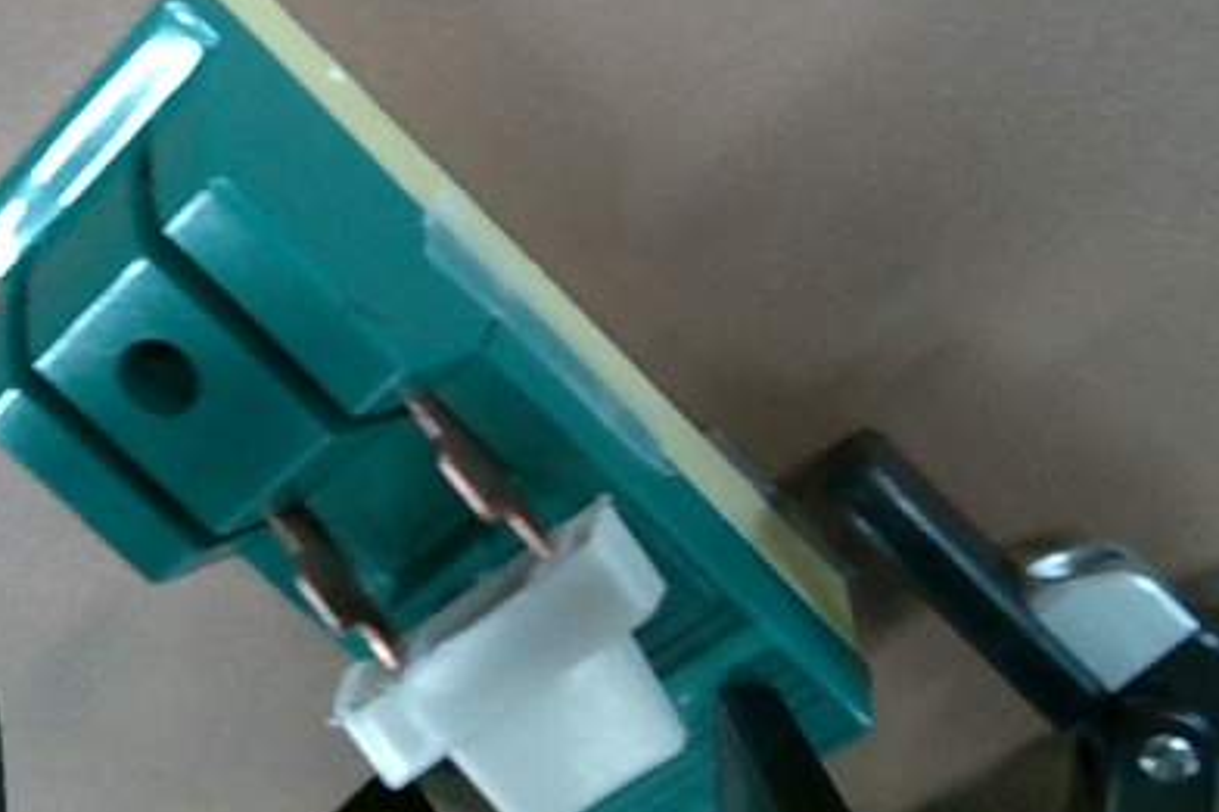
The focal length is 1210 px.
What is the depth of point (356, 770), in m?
0.194
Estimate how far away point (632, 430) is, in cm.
14.3
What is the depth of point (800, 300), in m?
0.155
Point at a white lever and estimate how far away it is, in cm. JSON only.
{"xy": [520, 701], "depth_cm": 12.7}
